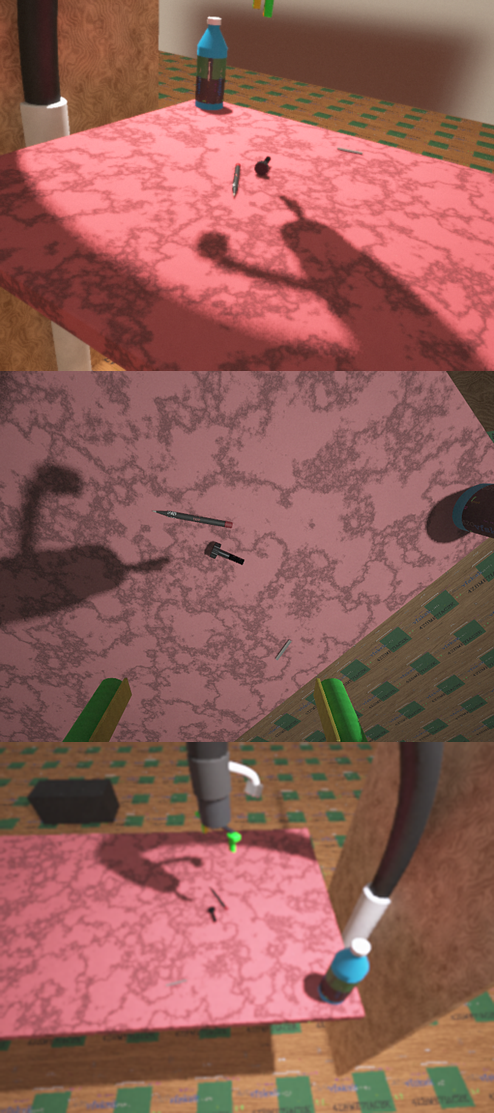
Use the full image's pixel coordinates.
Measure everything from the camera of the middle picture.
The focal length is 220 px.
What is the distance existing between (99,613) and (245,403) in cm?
38.6

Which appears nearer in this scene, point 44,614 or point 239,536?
point 239,536

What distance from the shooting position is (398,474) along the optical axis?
0.30 meters

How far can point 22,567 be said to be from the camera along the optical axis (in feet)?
1.10

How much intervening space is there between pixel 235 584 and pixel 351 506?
0.21m

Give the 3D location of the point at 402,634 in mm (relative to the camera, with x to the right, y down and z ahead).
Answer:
(1066, 534, 1522)

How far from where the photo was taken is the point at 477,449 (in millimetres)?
297

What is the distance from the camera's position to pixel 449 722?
1.91m

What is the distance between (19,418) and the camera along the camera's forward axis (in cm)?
26.6

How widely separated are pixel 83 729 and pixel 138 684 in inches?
17.17

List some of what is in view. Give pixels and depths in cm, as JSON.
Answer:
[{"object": "bolt", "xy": [224, 554], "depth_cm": 32.3}, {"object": "pen", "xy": [196, 519], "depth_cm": 30.9}]

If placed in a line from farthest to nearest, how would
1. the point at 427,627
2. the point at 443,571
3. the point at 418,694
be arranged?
the point at 418,694
the point at 427,627
the point at 443,571

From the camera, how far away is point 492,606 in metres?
1.46

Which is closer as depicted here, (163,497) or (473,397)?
(163,497)

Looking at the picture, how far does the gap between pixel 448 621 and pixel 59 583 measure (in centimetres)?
204.3

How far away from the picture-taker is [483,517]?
286mm

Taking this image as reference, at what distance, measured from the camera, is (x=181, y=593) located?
364mm

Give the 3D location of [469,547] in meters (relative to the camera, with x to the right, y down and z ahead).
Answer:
(0.352, -0.015, 0.351)
